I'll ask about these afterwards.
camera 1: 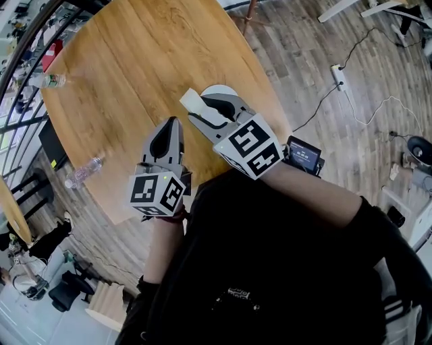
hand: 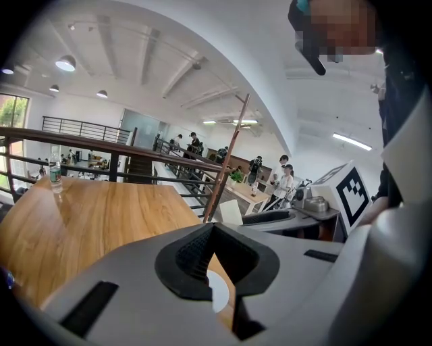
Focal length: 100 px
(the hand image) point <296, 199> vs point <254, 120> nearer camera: point <296, 199>
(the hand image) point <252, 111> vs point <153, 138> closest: point <252, 111>
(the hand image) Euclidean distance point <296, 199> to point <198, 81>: 4.35 metres
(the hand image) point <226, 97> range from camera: 3.20 metres
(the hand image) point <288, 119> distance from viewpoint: 2.03 metres
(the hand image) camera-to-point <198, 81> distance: 2.87 metres
